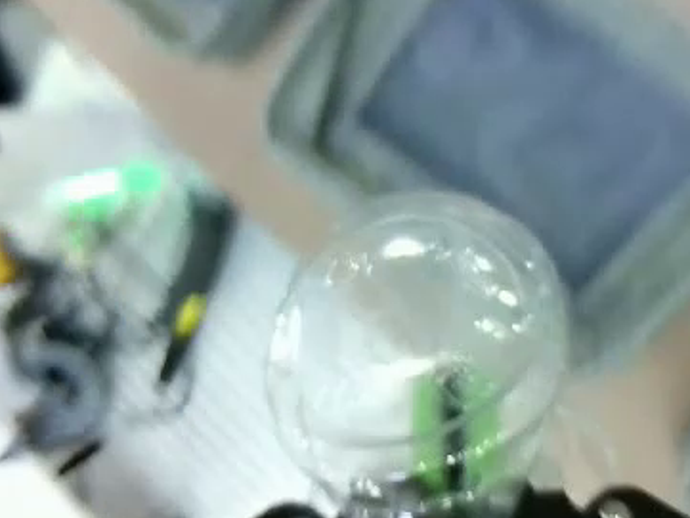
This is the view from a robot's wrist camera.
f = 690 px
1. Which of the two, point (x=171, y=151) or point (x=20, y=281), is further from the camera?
Point (x=20, y=281).
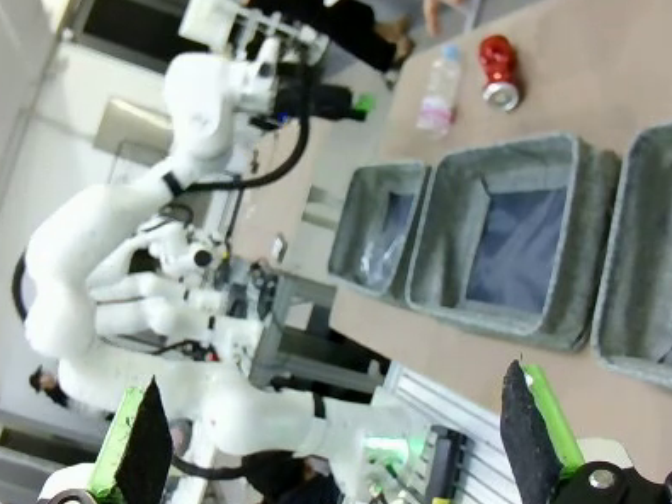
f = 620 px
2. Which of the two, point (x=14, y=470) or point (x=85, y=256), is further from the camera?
Point (x=14, y=470).
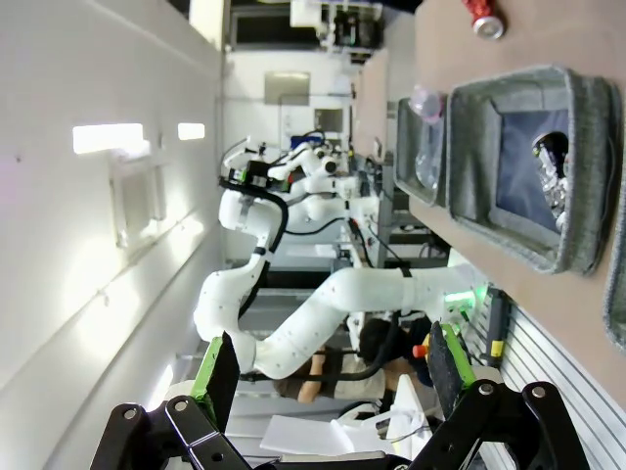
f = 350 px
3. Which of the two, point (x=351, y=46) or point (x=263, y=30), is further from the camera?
Point (x=263, y=30).
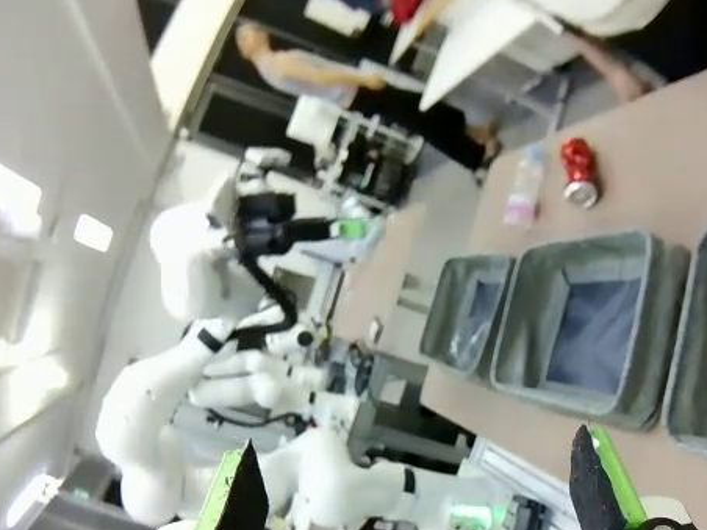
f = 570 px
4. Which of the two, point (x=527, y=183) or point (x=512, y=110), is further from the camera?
Point (x=512, y=110).
